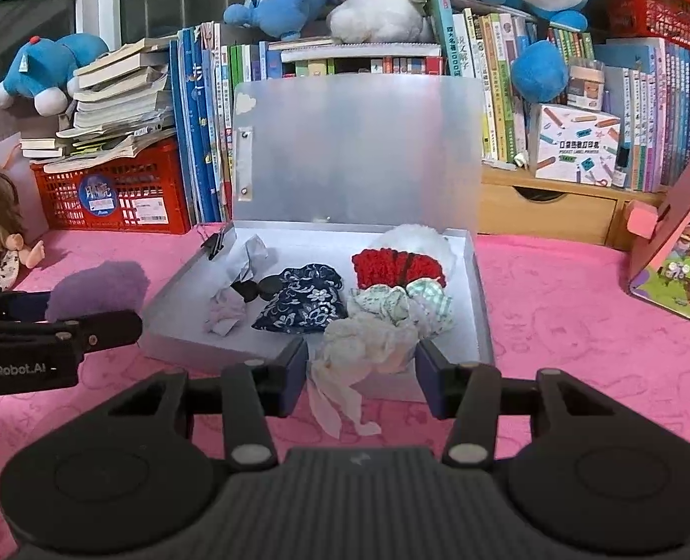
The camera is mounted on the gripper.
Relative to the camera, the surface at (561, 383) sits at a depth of eight centimetres.
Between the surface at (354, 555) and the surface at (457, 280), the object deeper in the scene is the surface at (457, 280).
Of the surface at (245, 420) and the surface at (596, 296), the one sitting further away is the surface at (596, 296).
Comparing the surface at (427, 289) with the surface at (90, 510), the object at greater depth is the surface at (427, 289).
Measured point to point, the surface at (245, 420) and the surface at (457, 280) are thirty-four centimetres apart.
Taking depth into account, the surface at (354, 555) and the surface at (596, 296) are forty-three centimetres apart.
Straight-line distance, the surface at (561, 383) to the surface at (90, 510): ten centimetres.
